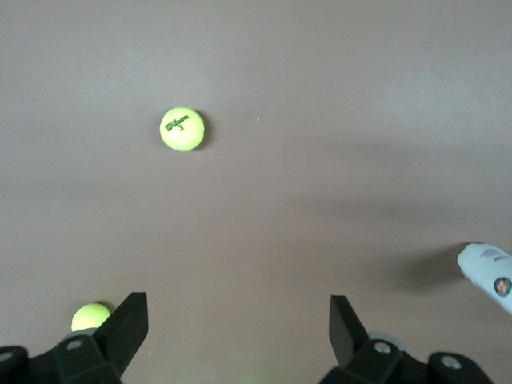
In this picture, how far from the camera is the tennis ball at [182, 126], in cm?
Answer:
Around 47.2 centimeters
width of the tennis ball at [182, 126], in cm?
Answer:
Around 6.8 centimeters
